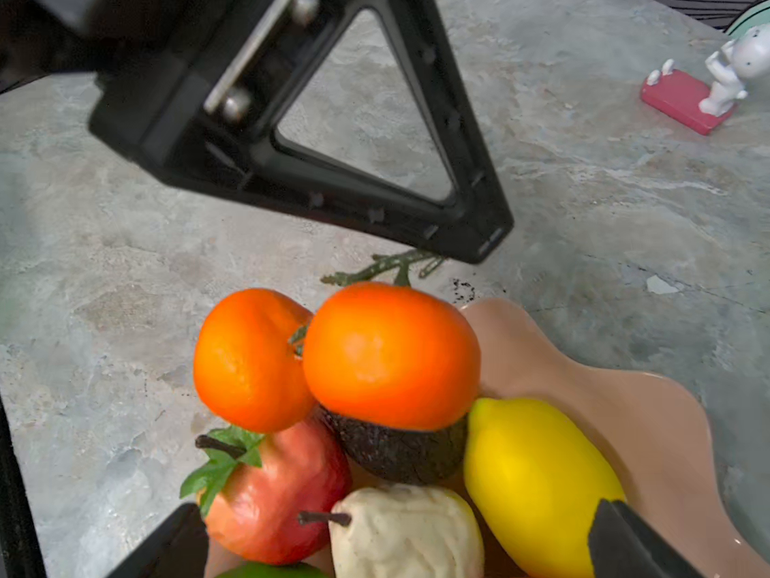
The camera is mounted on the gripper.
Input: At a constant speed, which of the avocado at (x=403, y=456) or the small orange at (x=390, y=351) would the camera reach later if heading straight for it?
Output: the avocado
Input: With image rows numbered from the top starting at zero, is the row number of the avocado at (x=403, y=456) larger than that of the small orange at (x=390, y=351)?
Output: yes
